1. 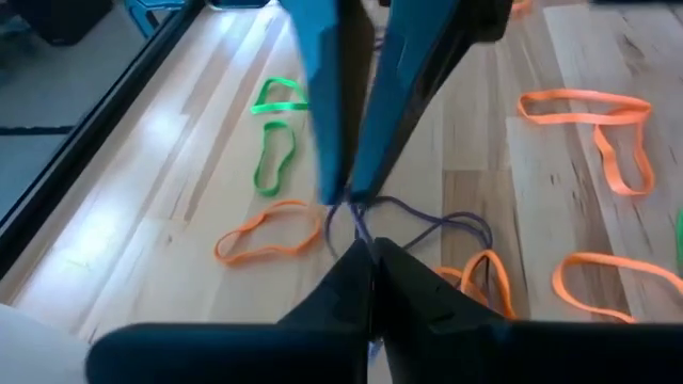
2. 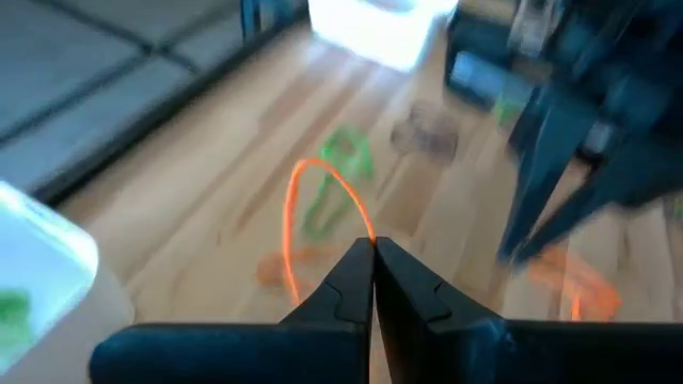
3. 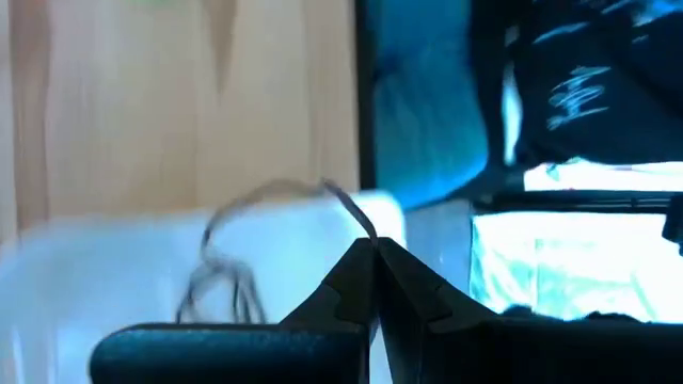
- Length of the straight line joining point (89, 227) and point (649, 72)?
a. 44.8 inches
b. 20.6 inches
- b. 20.6 inches
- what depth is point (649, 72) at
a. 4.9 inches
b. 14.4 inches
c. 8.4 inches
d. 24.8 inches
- b. 14.4 inches
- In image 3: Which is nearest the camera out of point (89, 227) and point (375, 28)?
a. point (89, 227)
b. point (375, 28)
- a. point (89, 227)
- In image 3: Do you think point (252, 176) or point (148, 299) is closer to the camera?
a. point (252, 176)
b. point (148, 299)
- b. point (148, 299)
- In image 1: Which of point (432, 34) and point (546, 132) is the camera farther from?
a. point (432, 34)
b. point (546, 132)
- b. point (546, 132)
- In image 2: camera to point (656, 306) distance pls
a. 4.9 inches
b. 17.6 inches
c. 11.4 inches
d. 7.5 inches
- c. 11.4 inches
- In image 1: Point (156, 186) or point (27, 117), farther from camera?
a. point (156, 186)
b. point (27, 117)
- b. point (27, 117)
